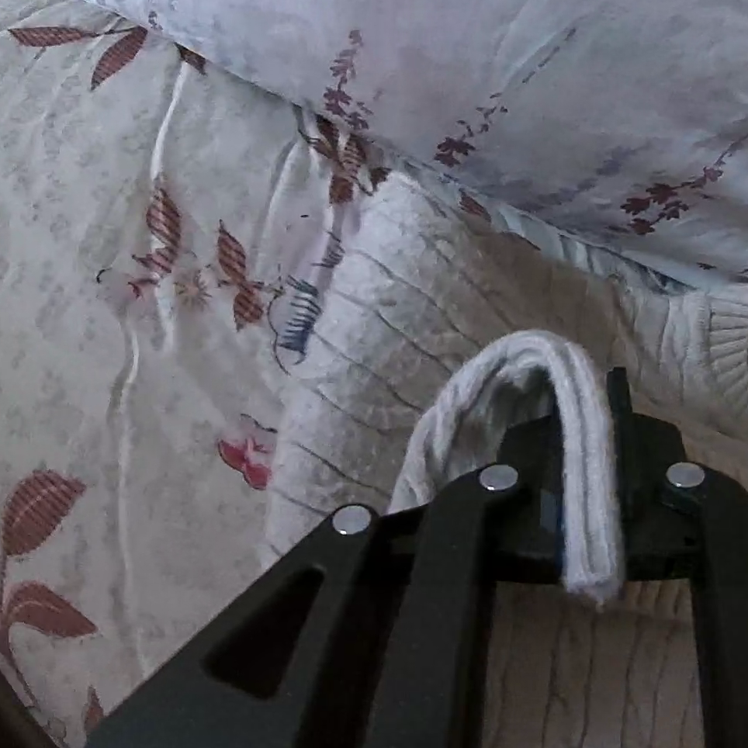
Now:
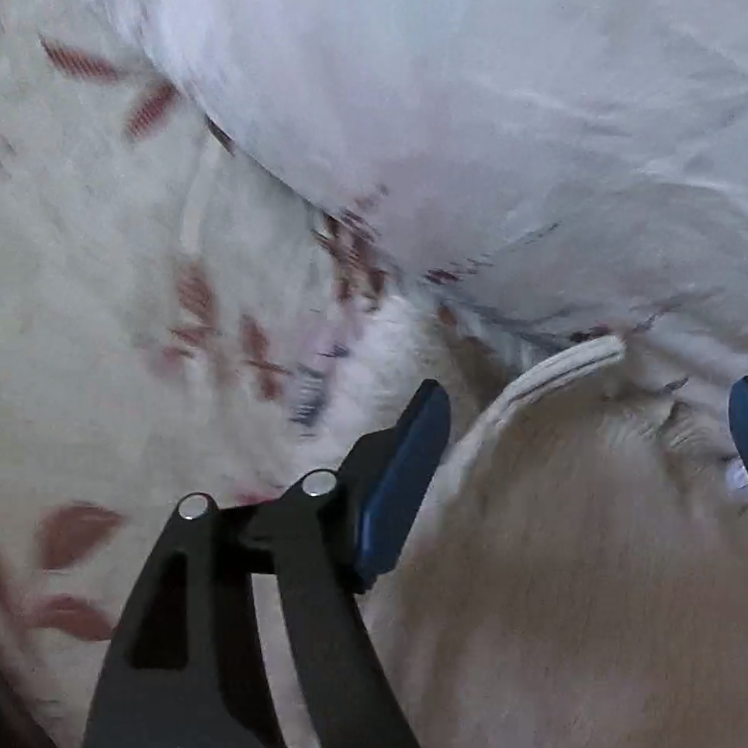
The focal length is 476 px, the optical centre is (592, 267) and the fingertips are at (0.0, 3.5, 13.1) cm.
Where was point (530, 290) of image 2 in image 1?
[562, 136]
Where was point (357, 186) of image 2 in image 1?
[329, 48]
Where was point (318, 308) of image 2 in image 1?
[310, 214]
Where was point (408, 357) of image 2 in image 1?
[410, 234]
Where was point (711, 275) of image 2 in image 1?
out of view
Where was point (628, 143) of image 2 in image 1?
out of view
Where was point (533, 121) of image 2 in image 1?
out of view
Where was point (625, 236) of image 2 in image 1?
[664, 34]
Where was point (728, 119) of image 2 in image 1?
out of view
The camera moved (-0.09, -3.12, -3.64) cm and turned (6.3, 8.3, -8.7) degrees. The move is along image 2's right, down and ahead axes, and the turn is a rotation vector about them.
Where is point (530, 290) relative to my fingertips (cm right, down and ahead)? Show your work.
In image 1: (562, 136)
Lens distortion: small
Without the rotation = (562, 136) rotated by (-6.3, -8.3, 8.7) degrees = (510, 181)
Disparity in y = 181 − 290 = -109 px
Pixels from centre = 181 − 267 = -86 px
Depth = (focal length × move down − pixels from centre × move ahead) / disparity = (476 × (-3.12) − (-86) × (-3.64)) / (-109) = (-1485.12 − 313.04) / (-109) = -1798.16 / (-109) = 16.5 cm
Right of the camera = (x − centre x) × depth / focal length = (530 − 592) × 16.5 / 476 = -2.1 cm
Down from the camera = (y − centre y) × depth / focal length = (290 − 267) × 16.5 / 476 = 0.8 cm
Offset = (right, down, depth) − fingertips = (-2.1, 0.8, 16.5) − (0.0, 3.5, 13.1) = (-2.1, -2.7, 3.4) cm
Between the fingers? no
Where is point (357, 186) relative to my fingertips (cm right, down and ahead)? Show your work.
In image 1: (329, 48)
Lens distortion: too large to triangulate
Depth by eye ≈ 13.1 cm
Right of the camera ≈ -7.2 cm
Down from the camera ≈ -2.5 cm
Offset = (right, down, depth) − fingertips = (-7.2, -2.5, 13.1) − (0.0, 3.5, 13.1) = (-7.2, -6.0, 0.0) cm
Between the fingers? no
